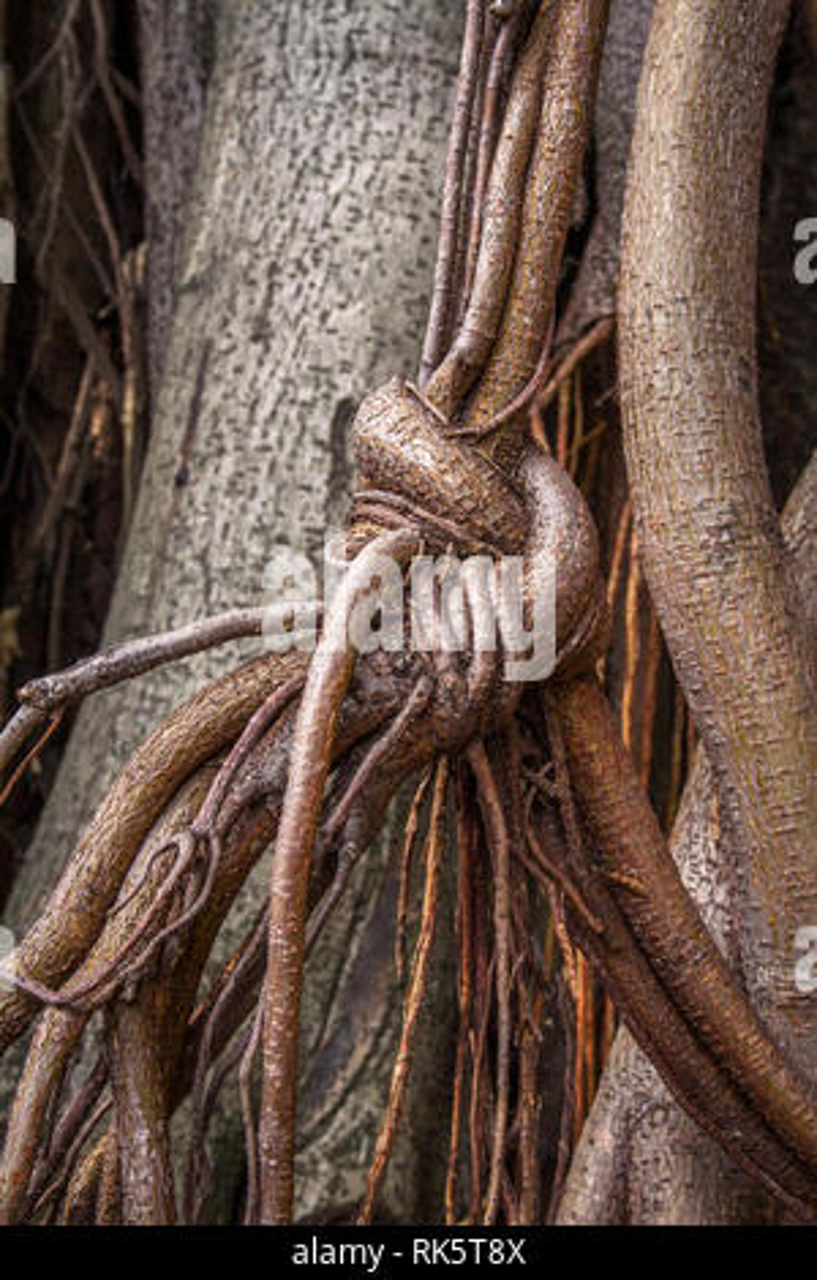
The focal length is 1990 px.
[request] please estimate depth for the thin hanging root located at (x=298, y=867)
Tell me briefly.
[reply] 1.30 meters.
